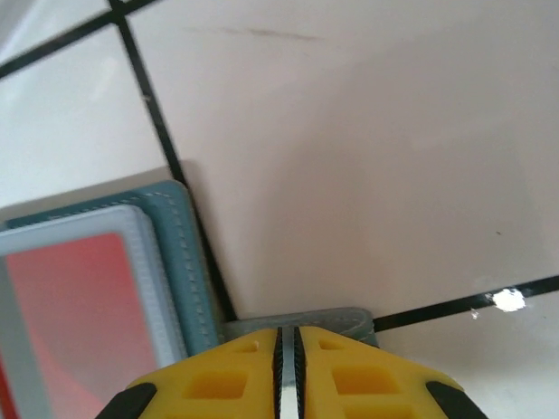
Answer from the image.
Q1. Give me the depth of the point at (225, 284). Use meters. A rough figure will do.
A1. Close to 0.10 m.

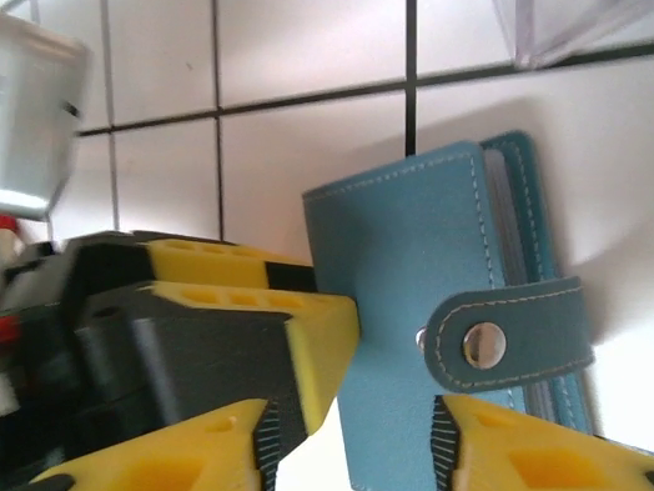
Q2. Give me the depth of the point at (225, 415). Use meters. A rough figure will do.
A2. Close to 0.08 m.

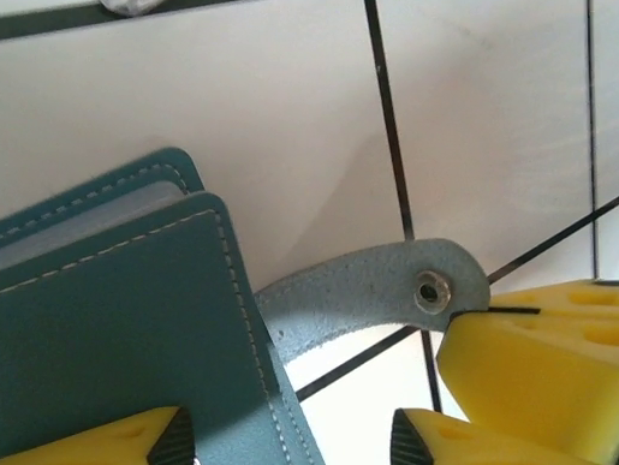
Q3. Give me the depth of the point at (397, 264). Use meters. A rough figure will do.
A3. Close to 0.11 m.

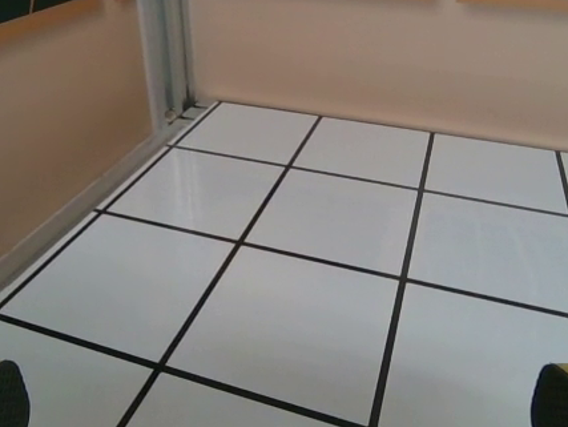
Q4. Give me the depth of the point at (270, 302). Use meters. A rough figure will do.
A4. Close to 0.28 m.

